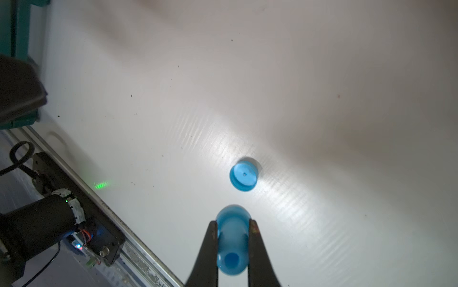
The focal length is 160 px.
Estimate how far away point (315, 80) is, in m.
0.115
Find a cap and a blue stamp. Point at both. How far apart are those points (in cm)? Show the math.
Cap: pixel (244, 177), depth ≈ 14.7 cm
Blue stamp: pixel (231, 248), depth ≈ 8.0 cm
Offset across the image ≈ 2.2 cm
Depth offset = 14.7 - 8.0 = 6.7 cm
Distance = sqrt(offset across the image^2 + depth offset^2) = sqrt(2.2^2 + 6.7^2) = 7.1 cm
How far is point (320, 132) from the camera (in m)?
0.121
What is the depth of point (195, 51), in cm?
13.7
